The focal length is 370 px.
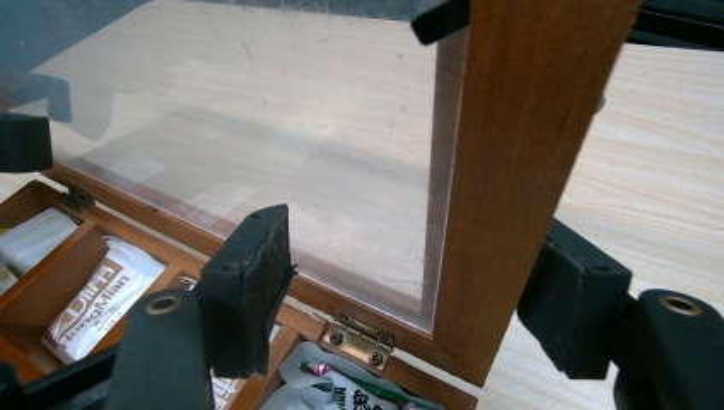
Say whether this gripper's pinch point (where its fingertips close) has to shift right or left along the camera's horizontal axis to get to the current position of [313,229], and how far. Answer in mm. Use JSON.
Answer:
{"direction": "left", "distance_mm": 22}

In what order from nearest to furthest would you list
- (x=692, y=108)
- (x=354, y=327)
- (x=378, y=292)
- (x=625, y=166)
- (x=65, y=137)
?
(x=378, y=292), (x=354, y=327), (x=65, y=137), (x=625, y=166), (x=692, y=108)

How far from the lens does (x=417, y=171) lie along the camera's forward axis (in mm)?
71

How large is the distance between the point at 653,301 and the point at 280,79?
0.079 meters

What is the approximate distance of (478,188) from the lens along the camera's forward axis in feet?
0.199

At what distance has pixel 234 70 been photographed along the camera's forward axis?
0.258 feet

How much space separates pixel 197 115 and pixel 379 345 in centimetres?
9.3

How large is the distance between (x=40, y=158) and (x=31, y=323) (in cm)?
7.8

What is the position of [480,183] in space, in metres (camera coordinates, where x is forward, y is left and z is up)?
(0.060, -0.019, 0.004)

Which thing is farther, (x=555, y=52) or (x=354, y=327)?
(x=354, y=327)

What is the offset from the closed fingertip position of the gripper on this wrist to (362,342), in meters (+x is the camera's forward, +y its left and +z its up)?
(0.018, 0.008, -0.040)

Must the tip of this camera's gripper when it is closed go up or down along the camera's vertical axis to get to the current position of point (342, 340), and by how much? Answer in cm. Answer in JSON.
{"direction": "down", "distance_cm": 4.0}

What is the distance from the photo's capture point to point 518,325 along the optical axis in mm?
179

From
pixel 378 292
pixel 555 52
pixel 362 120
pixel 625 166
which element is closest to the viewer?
pixel 555 52

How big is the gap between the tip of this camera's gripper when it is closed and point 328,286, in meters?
0.031

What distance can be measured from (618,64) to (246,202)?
31.6 centimetres

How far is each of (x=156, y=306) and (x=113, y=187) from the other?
0.507 ft

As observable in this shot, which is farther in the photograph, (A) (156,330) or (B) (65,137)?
(B) (65,137)

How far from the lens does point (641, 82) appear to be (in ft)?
0.896

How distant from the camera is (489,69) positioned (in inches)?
1.86

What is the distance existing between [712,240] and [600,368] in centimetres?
18.3

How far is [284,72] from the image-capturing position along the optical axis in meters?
0.072

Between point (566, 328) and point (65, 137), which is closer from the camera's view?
point (566, 328)

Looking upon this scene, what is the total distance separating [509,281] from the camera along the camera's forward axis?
0.234ft

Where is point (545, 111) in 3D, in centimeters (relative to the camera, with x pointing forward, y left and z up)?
(4.8, -2.4, 1.2)

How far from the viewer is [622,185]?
0.220 m

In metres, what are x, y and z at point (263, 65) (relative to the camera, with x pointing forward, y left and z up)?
(0.074, 0.019, 0.028)
